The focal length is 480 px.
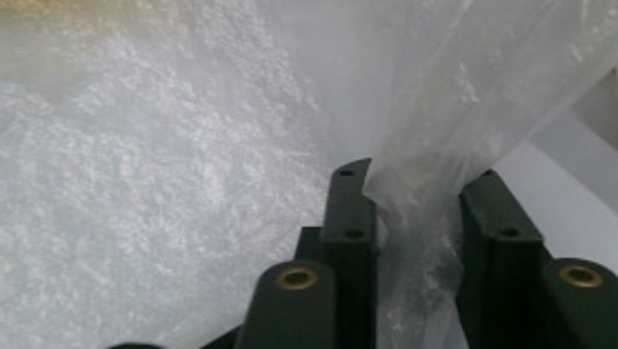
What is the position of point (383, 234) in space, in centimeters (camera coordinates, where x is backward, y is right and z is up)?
(-8.5, 1.3, -1.1)

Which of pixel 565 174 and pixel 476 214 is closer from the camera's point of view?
pixel 476 214

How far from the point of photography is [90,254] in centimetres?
11.0

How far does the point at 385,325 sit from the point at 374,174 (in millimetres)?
26

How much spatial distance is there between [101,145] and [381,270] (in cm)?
7.7

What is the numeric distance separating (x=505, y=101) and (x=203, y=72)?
3.23 inches

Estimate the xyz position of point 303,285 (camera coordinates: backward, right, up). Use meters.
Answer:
(-0.067, -0.001, -0.015)

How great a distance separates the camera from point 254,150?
122 millimetres

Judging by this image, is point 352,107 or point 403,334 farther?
point 352,107

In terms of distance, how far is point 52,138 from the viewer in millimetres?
123

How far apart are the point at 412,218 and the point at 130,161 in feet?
0.23

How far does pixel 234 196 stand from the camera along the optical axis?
0.12m

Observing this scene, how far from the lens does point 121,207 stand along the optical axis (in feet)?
0.38

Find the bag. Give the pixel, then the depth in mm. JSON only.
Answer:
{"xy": [176, 176], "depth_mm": 119}

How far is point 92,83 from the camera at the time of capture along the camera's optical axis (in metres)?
0.13

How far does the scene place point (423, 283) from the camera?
0.273 ft

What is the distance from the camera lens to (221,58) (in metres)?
0.14

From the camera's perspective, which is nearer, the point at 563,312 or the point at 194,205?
the point at 563,312
